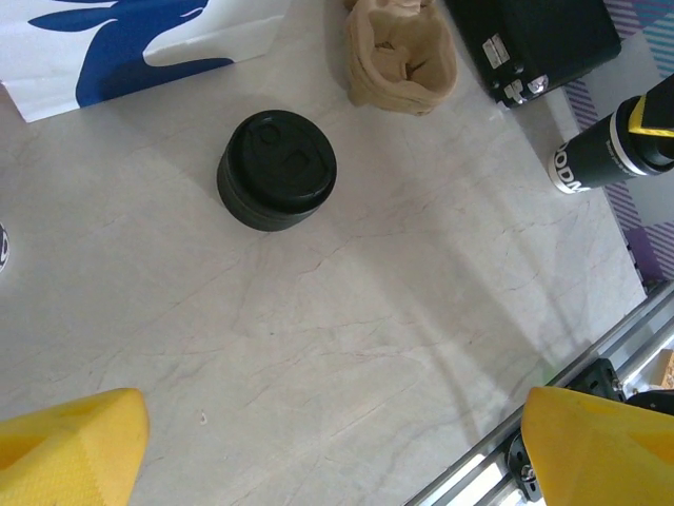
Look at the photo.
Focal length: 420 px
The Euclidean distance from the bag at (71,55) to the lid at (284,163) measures 150 mm.
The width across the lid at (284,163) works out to 79 mm.
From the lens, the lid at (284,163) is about 310 mm away.
